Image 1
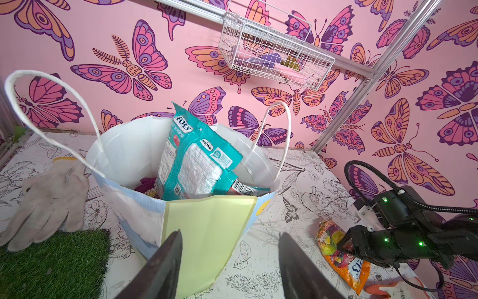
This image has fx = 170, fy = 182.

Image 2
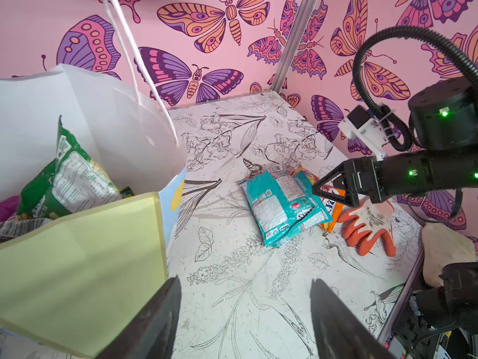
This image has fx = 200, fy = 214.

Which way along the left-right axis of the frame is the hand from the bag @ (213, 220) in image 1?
Right.
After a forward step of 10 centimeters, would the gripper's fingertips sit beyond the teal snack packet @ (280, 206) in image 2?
Nope.
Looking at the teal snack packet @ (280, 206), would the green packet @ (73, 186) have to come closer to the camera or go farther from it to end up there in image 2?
Farther.
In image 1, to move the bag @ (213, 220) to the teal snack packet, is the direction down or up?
Up.
